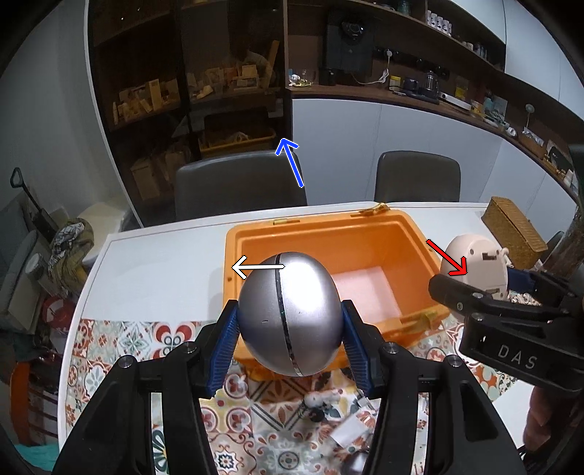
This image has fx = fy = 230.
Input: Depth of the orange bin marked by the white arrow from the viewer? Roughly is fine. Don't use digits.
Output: Twenty-seven centimetres.
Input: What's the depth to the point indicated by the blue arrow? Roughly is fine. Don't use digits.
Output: Ninety-three centimetres.
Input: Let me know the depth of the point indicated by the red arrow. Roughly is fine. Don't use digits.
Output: Eleven centimetres.
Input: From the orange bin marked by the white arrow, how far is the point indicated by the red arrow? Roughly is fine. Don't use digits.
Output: Twenty-four centimetres.
